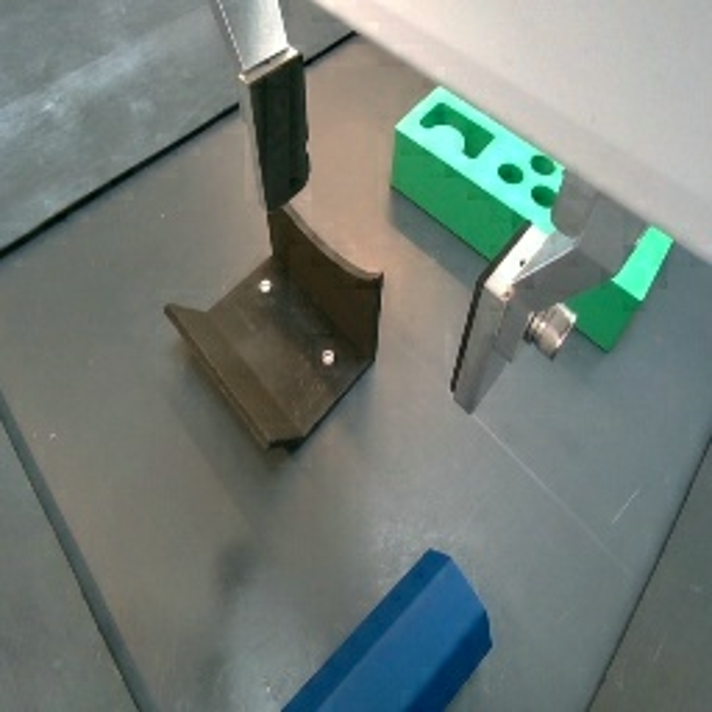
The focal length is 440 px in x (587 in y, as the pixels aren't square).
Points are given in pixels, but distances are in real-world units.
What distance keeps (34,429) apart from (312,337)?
0.21 m

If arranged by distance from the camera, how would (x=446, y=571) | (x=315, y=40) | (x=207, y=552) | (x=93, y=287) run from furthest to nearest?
(x=315, y=40), (x=93, y=287), (x=207, y=552), (x=446, y=571)

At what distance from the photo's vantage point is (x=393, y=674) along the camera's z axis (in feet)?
0.69

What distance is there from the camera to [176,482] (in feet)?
0.98

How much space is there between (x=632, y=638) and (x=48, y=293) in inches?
18.48

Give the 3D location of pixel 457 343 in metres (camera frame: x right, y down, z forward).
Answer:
(0.089, -0.008, 0.353)

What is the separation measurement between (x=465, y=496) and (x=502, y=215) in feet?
0.58

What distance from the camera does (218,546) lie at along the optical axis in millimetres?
281

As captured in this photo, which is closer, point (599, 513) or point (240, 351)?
point (599, 513)

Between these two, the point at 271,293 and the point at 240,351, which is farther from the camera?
the point at 271,293

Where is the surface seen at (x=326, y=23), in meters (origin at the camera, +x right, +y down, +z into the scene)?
(-0.027, -0.313, 0.541)

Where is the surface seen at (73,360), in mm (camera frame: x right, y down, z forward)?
(-217, 3, 341)

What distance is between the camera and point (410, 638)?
0.713 feet

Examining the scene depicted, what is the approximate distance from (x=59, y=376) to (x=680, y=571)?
43.9cm

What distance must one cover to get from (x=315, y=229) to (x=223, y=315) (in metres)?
0.11

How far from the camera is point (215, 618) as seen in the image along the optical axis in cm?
26.2

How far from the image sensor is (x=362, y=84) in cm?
51.5

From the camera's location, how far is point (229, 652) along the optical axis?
254 mm

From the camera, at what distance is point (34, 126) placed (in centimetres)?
39.3

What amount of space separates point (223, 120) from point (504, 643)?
17.98 inches

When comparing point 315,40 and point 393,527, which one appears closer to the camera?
point 393,527

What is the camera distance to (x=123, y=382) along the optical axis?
33.3 centimetres

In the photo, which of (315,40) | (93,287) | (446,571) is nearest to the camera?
(446,571)
